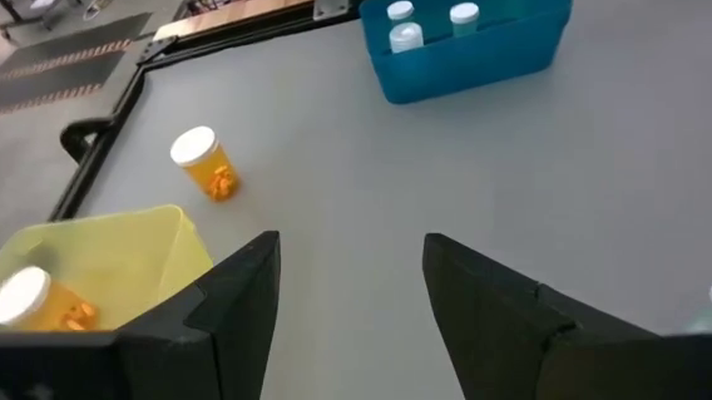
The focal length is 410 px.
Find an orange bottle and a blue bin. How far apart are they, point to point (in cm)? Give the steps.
Orange bottle: at (203, 163), depth ≈ 39.1 cm
Blue bin: at (463, 42), depth ≈ 38.1 cm
Difference in the image plane ≈ 27.2 cm
Depth difference = 39.1 - 38.1 = 1.0 cm
Total distance = √(difference in the image plane² + depth difference²) = √(27.2² + 1.0²) = 27.2 cm
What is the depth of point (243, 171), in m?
0.450
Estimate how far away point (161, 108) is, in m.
0.588
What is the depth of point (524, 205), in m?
0.325
